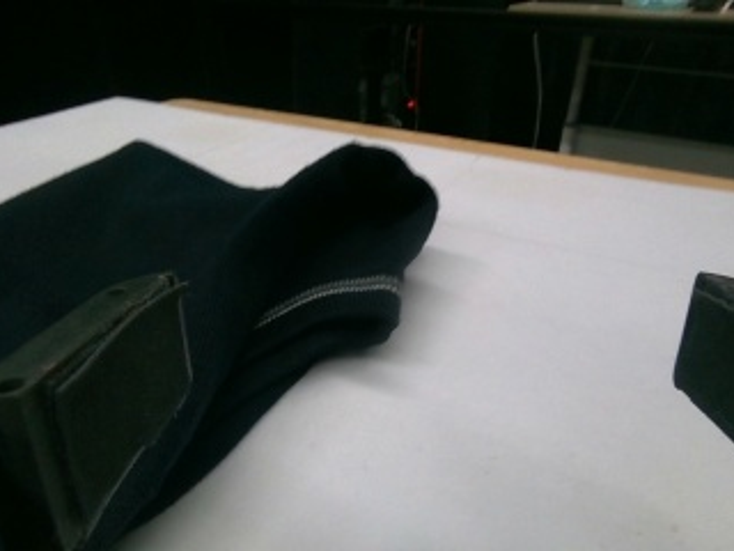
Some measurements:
Prompt: Compute the norm of the vector from the spot at pixel 492,152 to the spot at pixel 592,370. (in mm)
Response: 345 millimeters

Prompt: Give the pixel coordinates of the garment. If it isn't there, say "None".
Response: 191,242

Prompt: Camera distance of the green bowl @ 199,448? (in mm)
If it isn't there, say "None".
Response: None

